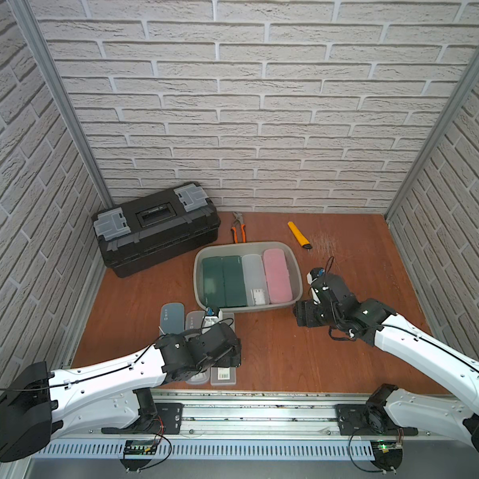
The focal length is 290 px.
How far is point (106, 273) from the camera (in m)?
1.048
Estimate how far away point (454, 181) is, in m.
0.902
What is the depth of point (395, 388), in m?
0.670
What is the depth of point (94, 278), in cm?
108.9
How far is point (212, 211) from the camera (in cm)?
101.9
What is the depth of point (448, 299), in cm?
92.8
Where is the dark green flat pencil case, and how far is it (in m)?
(234, 288), 0.979 m
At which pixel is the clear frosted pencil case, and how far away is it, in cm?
(254, 287), 99.9 cm
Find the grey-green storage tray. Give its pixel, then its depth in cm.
(227, 276), 101.0 cm
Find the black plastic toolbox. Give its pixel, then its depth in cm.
(136, 237), 93.0 cm
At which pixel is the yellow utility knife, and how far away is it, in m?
(302, 240), 1.142 m
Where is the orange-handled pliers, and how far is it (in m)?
(238, 222), 1.199 m
